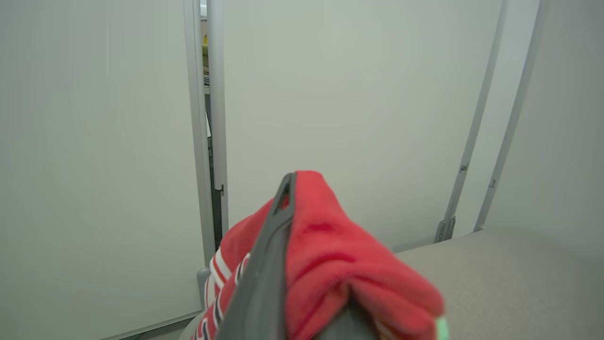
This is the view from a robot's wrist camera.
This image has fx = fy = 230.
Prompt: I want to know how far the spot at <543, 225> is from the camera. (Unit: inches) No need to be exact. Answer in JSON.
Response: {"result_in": 31}

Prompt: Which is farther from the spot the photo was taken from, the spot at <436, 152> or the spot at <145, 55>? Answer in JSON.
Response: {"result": "spot at <436, 152>"}

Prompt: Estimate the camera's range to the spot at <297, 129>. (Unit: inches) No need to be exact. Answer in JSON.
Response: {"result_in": 26}

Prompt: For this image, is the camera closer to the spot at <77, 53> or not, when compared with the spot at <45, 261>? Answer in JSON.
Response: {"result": true}

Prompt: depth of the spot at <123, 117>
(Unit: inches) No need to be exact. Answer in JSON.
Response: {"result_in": 20}

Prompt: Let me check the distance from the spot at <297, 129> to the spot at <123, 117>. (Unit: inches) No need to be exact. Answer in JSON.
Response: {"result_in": 16}

